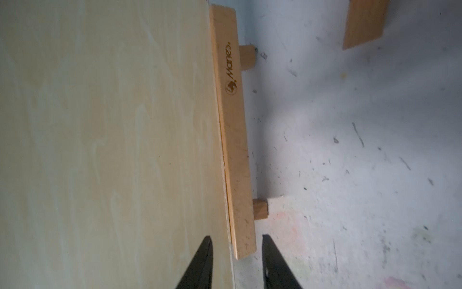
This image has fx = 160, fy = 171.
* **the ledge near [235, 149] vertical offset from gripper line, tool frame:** Up: 0.027 m.
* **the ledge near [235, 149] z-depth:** 0.137 m.
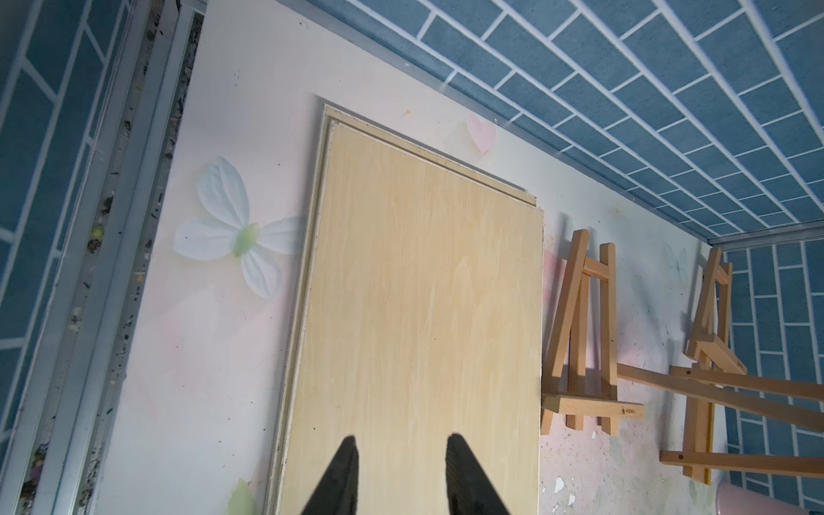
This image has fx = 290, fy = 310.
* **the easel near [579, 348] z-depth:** 0.431 m.
